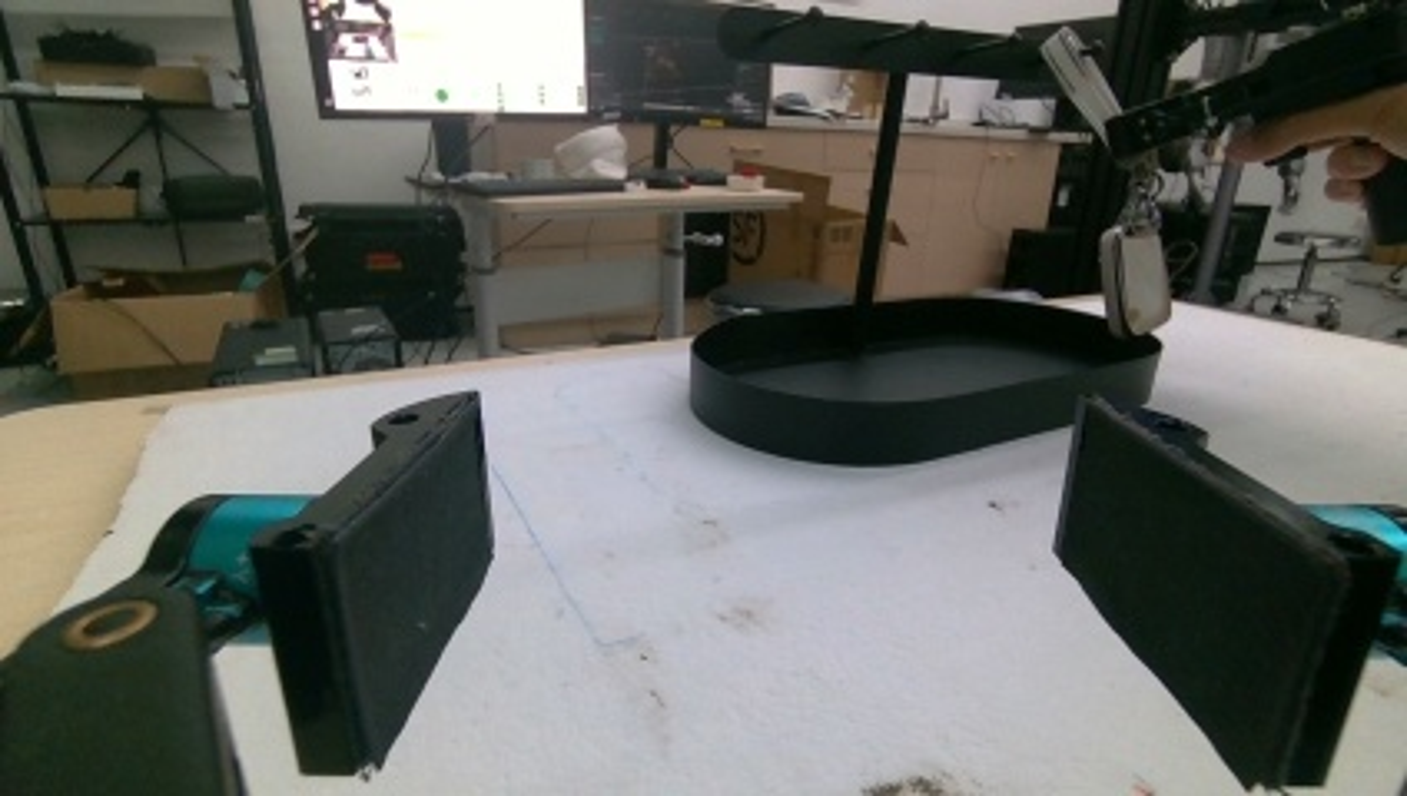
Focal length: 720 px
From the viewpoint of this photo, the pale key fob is 16.8in away.
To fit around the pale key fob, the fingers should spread 1.5in.
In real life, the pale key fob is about 2.6in long.
